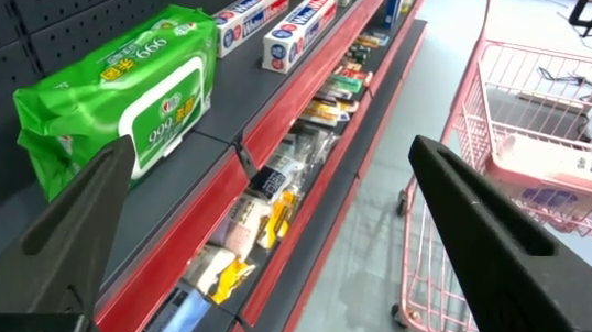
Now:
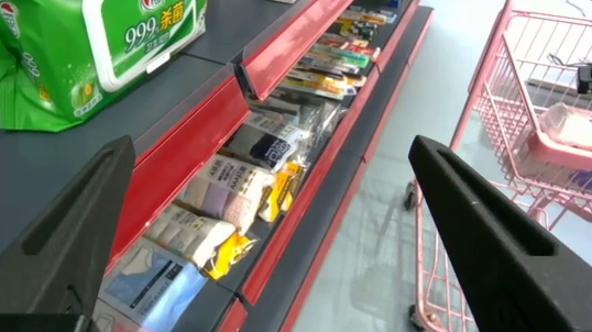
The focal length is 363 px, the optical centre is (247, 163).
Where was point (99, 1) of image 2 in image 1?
[131, 120]
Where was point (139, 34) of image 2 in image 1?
[159, 133]
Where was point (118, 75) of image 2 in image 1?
[142, 166]
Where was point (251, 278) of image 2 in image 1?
[250, 302]
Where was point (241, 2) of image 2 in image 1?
[241, 71]
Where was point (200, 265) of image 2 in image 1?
[204, 291]
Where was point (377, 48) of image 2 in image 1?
[370, 73]
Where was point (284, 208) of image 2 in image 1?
[280, 234]
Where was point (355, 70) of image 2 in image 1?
[349, 96]
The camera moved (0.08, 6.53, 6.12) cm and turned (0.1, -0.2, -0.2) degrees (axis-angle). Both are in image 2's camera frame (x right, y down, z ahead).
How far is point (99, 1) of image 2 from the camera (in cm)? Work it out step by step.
Match in image 1: (131, 120)
Lens distortion: small
Corrected for the turn = (131, 120) rotated by (-0.1, 0.2, 0.2) degrees = (133, 120)
Disparity in y = 120 - 1 = 119 px
Pixels from centre = 120 - 163 = -43 px
Depth = (focal length * move down - pixels from centre * move ahead) / disparity = (363 * 6.53 - (-43) * 6.12) / 119 = (2370.39 - (-263.16)) / 119 = 2633.55 / 119 = 22.1 cm
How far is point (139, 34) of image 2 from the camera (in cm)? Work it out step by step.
Match in image 1: (159, 133)
Lens distortion: small
Corrected for the turn = (159, 133) rotated by (-0.1, 0.2, 0.2) degrees = (160, 133)
Disparity in y = 133 - 34 = 99 px
Pixels from centre = 133 - 163 = -30 px
Depth = (focal length * move down - pixels from centre * move ahead) / disparity = (363 * 6.53 - (-30) * 6.12) / 99 = (2370.39 - (-183.6)) / 99 = 2553.99 / 99 = 25.8 cm
